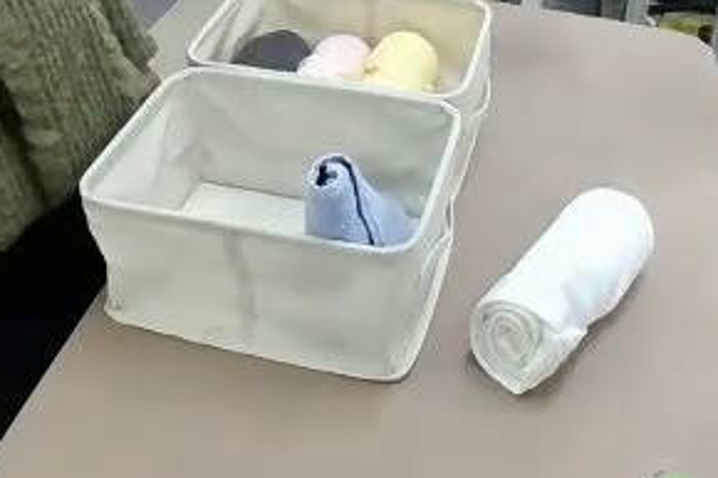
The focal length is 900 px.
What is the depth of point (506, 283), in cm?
69.6
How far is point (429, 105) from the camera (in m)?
0.79
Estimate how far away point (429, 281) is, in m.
0.73
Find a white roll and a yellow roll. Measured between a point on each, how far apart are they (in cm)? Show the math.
White roll: pixel (580, 268), depth ≈ 71.0 cm
Yellow roll: pixel (404, 63), depth ≈ 95.6 cm
Offset in the image plane ≈ 25.1 cm
Depth offset = 95.6 - 71.0 = 24.6 cm
Total distance = sqrt(offset in the image plane^2 + depth offset^2) = sqrt(25.1^2 + 24.6^2) = 35.1 cm
